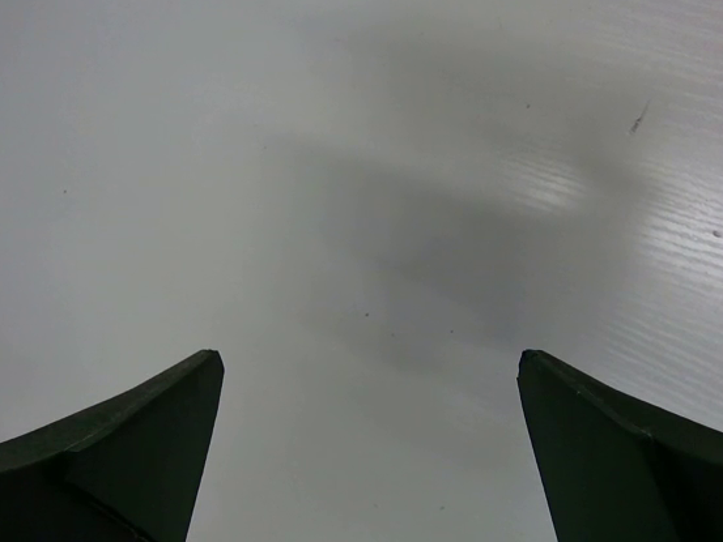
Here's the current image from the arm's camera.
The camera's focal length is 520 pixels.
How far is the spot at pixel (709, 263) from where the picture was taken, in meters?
I'd say 0.211 meters.
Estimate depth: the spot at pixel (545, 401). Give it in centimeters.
Roughly 12.4 centimeters from the viewpoint.
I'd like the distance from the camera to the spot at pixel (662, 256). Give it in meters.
The camera is 0.218 meters from the spot at pixel (662, 256).
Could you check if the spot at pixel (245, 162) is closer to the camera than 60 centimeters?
yep
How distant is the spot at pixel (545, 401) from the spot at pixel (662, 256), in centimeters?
About 13.3 centimeters.
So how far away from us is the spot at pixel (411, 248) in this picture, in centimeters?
The spot at pixel (411, 248) sits about 26.4 centimeters away.
